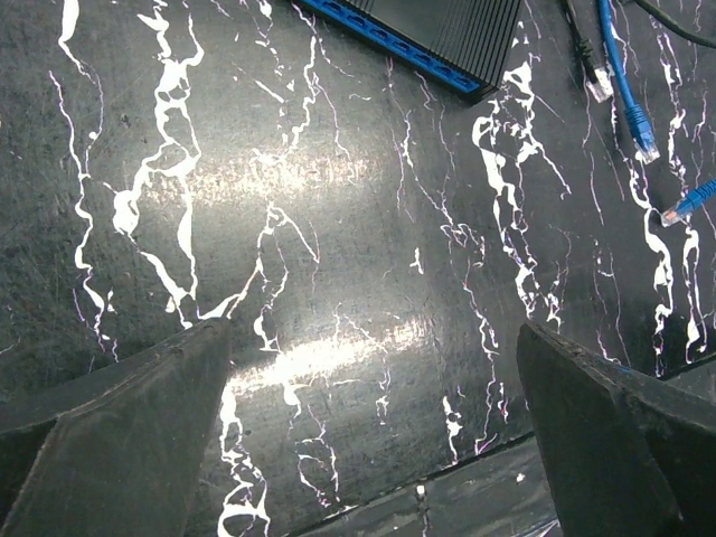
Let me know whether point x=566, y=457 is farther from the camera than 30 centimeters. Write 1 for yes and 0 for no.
0
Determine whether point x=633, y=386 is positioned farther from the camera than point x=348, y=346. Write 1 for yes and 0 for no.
0
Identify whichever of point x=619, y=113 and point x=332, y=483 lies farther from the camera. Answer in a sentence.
Point x=619, y=113, it's more distant.
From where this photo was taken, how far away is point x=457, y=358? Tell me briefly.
30.5 centimeters or so.
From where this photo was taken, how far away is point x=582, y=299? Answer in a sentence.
The depth is 34.5 centimeters.
